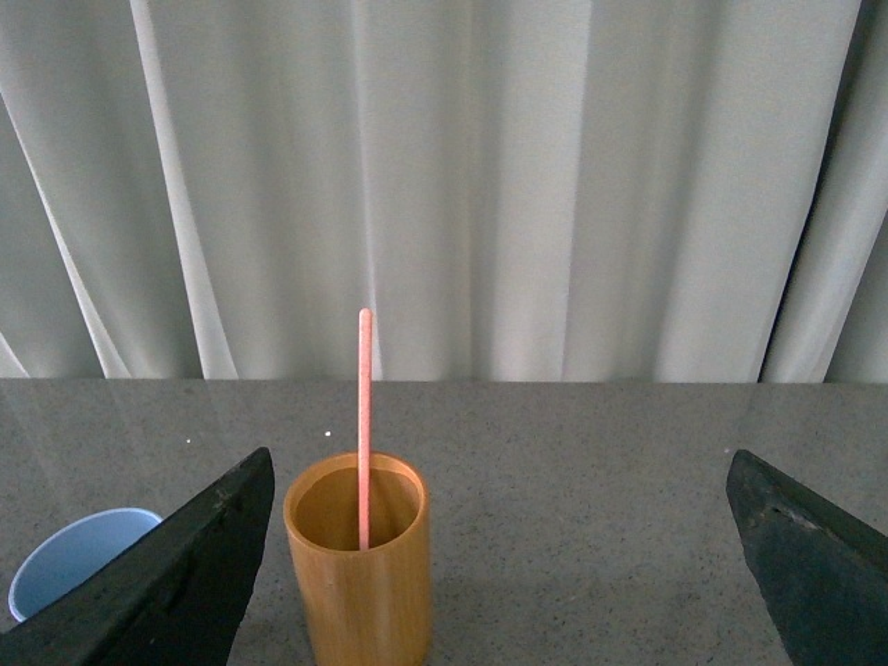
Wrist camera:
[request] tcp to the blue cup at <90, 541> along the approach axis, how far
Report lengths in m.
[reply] 0.148 m
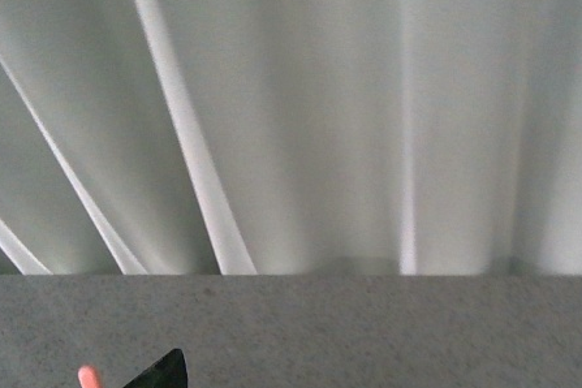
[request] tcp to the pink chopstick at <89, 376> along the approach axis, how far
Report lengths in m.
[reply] 0.105 m
